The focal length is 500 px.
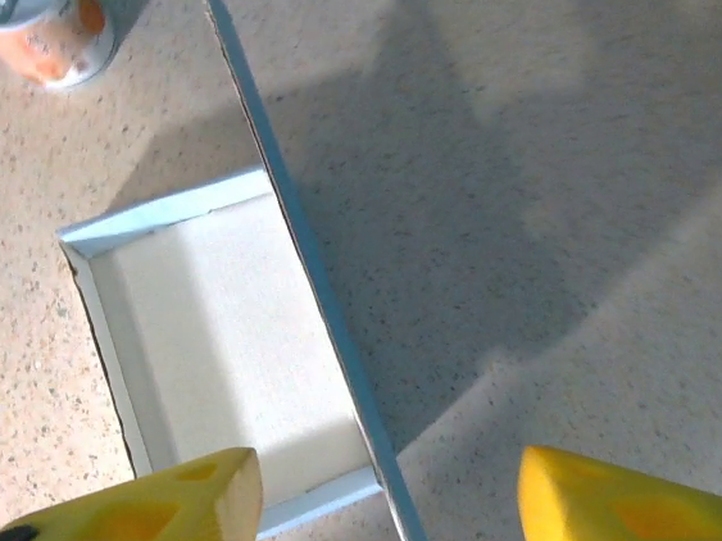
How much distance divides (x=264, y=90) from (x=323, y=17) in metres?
0.070

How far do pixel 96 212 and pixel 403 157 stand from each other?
206 mm

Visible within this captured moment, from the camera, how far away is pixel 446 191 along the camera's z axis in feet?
1.122

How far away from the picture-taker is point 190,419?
313mm

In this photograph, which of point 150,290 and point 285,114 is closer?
point 150,290

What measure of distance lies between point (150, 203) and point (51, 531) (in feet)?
0.876

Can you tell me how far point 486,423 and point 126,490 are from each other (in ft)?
0.905

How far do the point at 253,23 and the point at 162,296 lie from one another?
20.2 cm

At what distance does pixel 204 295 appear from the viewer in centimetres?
32.6

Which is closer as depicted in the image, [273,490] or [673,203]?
[273,490]

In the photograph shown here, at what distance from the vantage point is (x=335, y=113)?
0.351 m

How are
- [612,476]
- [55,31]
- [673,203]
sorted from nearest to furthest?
[612,476]
[55,31]
[673,203]

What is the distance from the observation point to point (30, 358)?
31.8 centimetres

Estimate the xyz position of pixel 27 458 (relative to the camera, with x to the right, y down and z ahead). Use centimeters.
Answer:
(-20.3, 11.5, 30.8)

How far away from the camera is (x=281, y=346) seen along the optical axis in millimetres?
321

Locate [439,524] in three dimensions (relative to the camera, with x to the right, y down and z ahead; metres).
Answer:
(0.049, 0.158, 0.304)

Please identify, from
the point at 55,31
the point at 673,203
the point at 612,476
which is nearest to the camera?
the point at 612,476

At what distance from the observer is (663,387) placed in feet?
1.051

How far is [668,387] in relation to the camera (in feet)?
1.051

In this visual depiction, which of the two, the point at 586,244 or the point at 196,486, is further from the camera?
the point at 586,244

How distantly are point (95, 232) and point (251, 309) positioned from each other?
0.103 meters

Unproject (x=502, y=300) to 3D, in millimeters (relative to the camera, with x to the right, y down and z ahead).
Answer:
(94, 20, 329)

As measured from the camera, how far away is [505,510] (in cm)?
30.6
